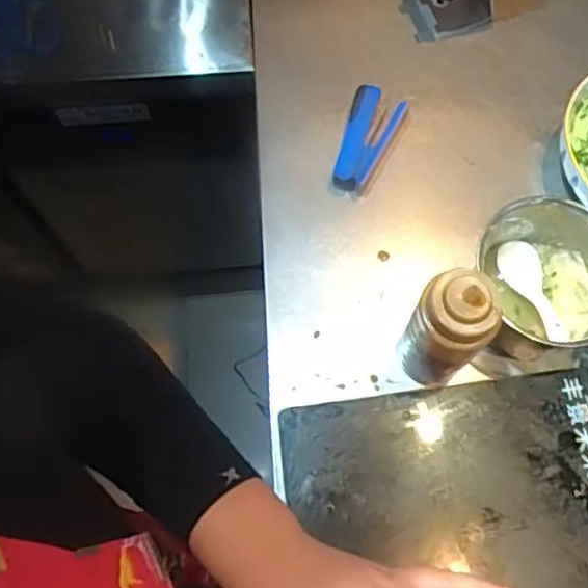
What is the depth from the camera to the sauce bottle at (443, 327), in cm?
57.0
